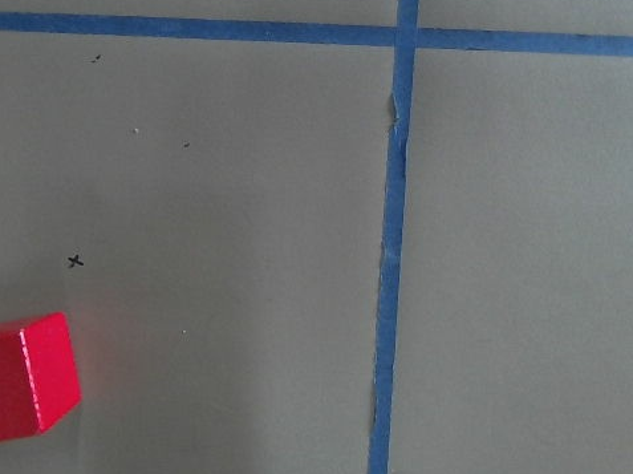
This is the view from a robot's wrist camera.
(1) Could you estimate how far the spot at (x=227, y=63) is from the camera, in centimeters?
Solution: 31
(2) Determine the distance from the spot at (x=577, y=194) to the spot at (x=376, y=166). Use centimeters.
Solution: 10
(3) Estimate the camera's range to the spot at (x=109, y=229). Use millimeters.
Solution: 316
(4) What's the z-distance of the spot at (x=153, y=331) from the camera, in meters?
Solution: 0.32
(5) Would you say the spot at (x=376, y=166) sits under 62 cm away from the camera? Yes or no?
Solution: Yes
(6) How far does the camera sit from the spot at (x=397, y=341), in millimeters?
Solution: 323
